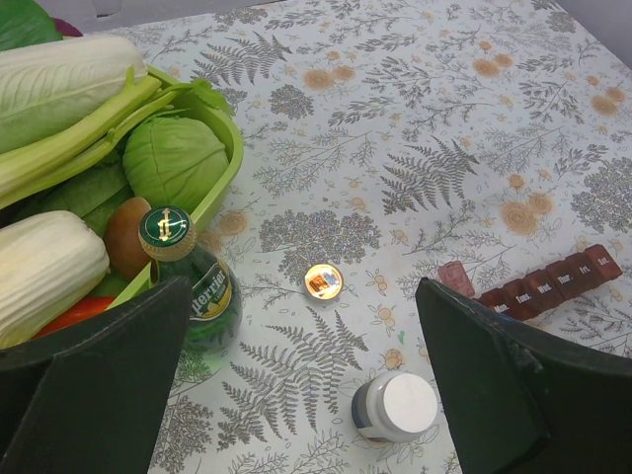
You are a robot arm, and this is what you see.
the spot at (219, 336) vs the spot at (196, 185) nearer camera: spot at (219, 336)
far object the spot at (492, 85) vs the spot at (424, 230): spot at (492, 85)
the spot at (283, 167) camera depth (inches): 18
